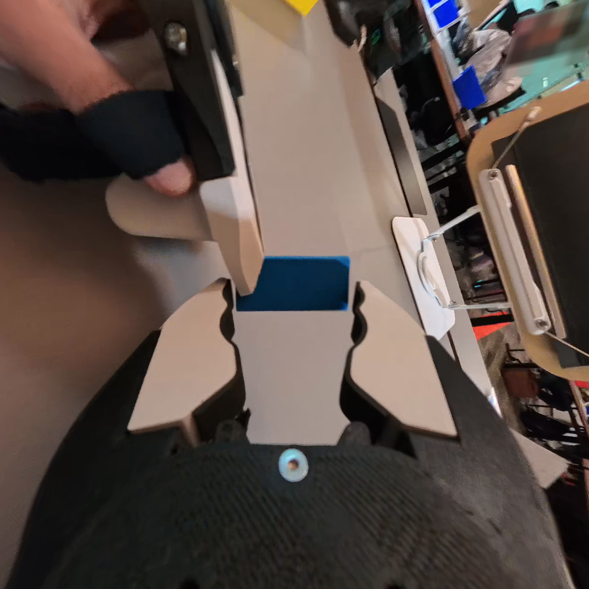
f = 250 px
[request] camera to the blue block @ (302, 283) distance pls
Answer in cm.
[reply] 12.9
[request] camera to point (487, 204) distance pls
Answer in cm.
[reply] 31.7
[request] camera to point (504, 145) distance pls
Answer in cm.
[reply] 30.2
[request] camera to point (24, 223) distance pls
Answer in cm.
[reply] 12.3
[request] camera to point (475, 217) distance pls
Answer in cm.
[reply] 181.8
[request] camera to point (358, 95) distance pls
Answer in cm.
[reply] 44.5
